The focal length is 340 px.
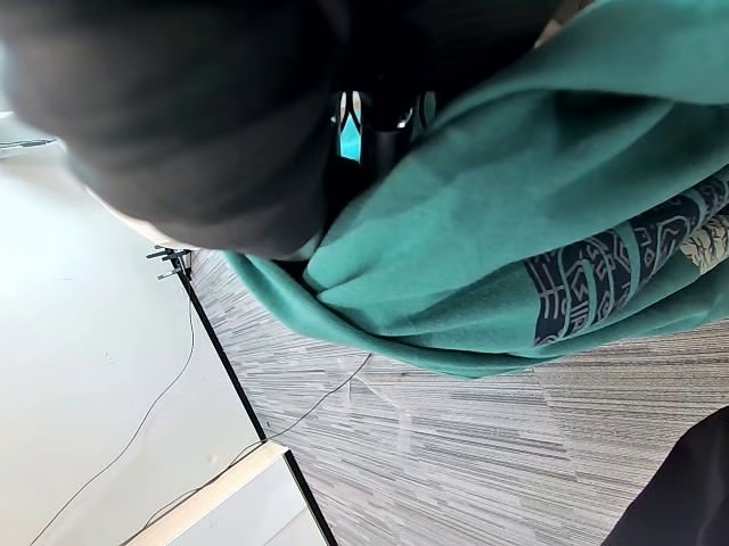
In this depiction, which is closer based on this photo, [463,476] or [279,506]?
[463,476]

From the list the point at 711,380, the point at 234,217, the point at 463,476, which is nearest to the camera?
the point at 234,217

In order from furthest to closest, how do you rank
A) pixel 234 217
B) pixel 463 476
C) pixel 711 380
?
pixel 463 476 → pixel 711 380 → pixel 234 217

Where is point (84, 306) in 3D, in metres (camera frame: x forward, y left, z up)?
(1.666, 1.316, -0.100)

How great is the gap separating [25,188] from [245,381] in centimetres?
142.4

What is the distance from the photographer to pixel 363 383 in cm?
122.5

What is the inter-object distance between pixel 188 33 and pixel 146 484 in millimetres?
2107

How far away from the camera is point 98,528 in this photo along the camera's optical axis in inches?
59.33

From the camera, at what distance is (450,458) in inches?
41.46

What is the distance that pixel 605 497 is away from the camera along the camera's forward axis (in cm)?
77.4

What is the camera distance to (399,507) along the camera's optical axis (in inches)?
52.14

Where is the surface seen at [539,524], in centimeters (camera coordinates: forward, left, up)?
(91.5, -49.1, -64.1)

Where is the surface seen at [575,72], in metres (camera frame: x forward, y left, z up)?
(0.075, -0.048, 0.047)

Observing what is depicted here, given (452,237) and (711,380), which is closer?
(452,237)

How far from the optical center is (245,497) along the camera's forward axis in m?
1.643

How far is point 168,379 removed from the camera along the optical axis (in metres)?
1.794

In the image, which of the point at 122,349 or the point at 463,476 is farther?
the point at 122,349

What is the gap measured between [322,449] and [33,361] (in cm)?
135.2

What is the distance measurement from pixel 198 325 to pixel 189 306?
0.123 metres

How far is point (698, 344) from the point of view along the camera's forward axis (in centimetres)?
57.4

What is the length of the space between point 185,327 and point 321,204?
2075mm

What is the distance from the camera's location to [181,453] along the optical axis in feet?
5.705
